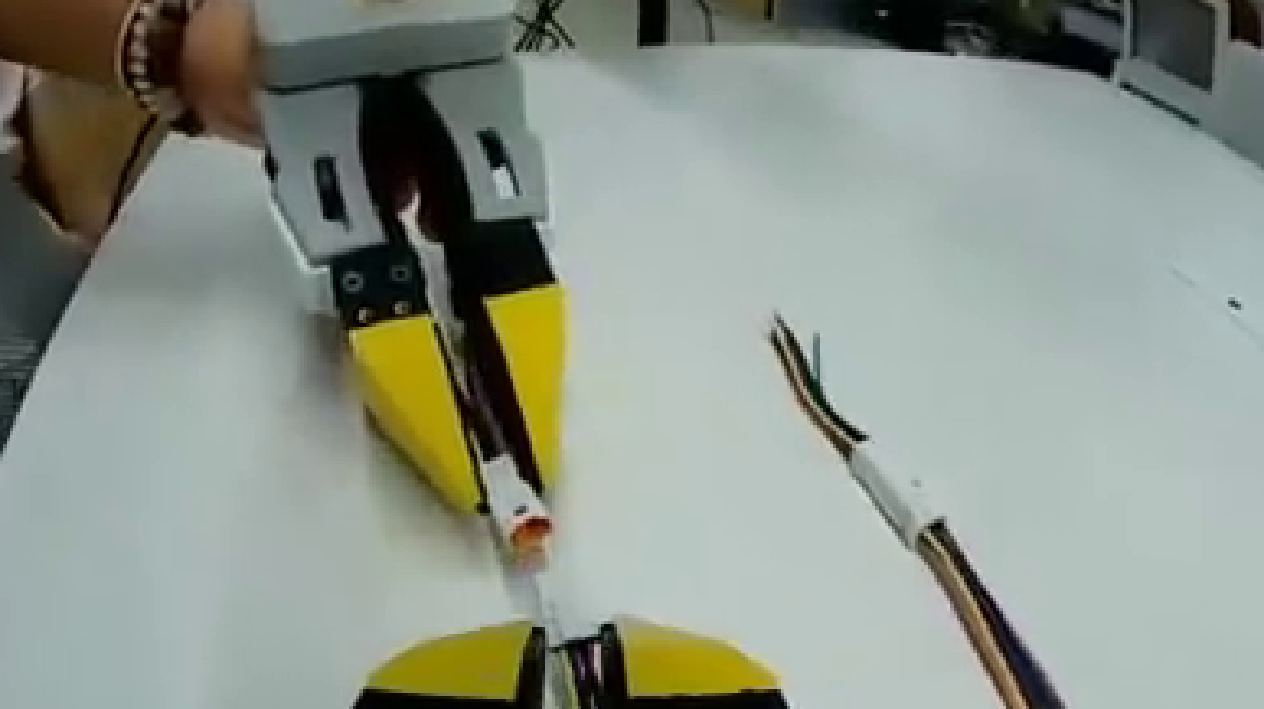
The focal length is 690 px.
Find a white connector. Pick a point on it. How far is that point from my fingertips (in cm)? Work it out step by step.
Where the fingertips would meet: at (614, 603), depth ≈ 12.8 cm
White connector: at (520, 524), depth ≈ 15.5 cm
Forward = object depth − fingertip depth = 15.5 − 12.8 = 2.7 cm
Right of the fingertips ≈ -2.0 cm
Down from the fingertips ≈ -0.8 cm
Total distance = √(forward² + right² + down²) = √(2.7² + (-2.0)² + (-0.8)²) = 3.5 cm
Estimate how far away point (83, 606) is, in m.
0.140
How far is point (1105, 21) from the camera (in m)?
2.722
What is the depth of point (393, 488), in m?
0.181
